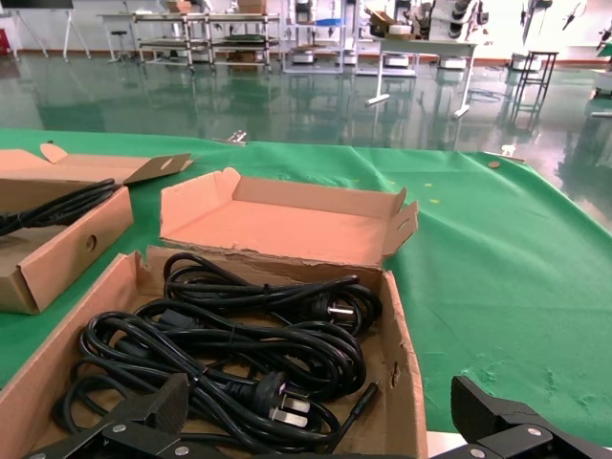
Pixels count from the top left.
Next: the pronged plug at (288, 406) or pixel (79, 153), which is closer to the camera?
the pronged plug at (288, 406)
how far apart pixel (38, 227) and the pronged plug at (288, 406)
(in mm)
370 mm
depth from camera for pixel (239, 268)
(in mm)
361 mm
